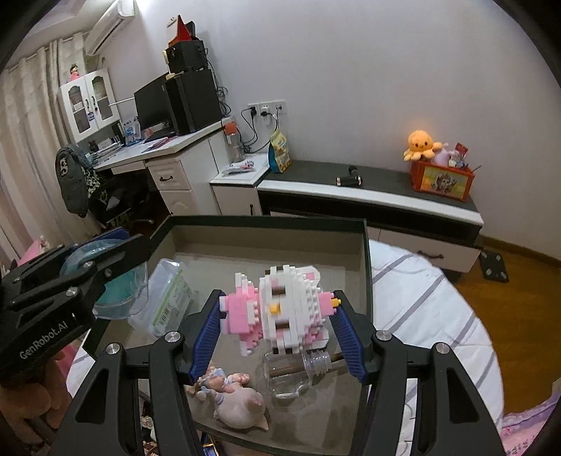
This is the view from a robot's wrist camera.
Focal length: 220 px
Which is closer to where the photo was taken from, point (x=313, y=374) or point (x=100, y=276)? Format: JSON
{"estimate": "point (x=100, y=276)"}
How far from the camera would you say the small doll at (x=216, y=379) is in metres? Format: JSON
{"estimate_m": 0.135}
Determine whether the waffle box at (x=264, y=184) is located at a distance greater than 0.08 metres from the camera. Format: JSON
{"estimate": null}
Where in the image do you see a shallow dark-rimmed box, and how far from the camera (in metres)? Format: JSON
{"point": [259, 221], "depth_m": 0.262}
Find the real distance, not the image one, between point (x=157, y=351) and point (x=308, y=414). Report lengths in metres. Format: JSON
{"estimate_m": 0.145}
